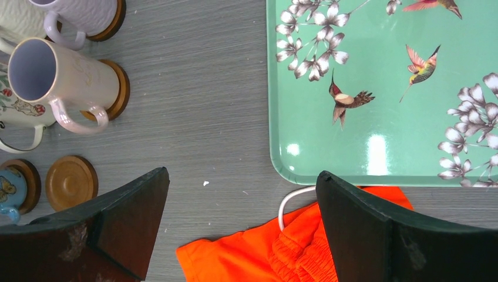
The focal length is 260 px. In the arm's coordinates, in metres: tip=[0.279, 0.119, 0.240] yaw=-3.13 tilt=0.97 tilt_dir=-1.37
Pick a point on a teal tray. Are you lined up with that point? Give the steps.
Teal tray: pixel (420, 141)
Where the gripper would land if it went straight down: (283, 167)
Error right in the image ≈ 0.176 m
Error up in the image ≈ 0.034 m
Image right, in the arm's axes = (cos(yaw), sin(yaw)) = (cos(-3.13), sin(-3.13)) = (-1.000, -0.012)
Image up, in the arm's axes = (-sin(yaw), cos(yaw)) = (0.012, -1.000)
Move = error right · image right + error up · image up = 0.176 · (-1.000, -0.012) + 0.034 · (0.012, -1.000) = (-0.176, -0.036) m
Target = tip + move = (0.279, 0.119) + (-0.176, -0.036) = (0.103, 0.083) m
Length of the move = √((-0.176)² + (-0.036)²) = 0.180 m
Lined up (within 0.02 m)? 0.180 ≥ 0.02, so no
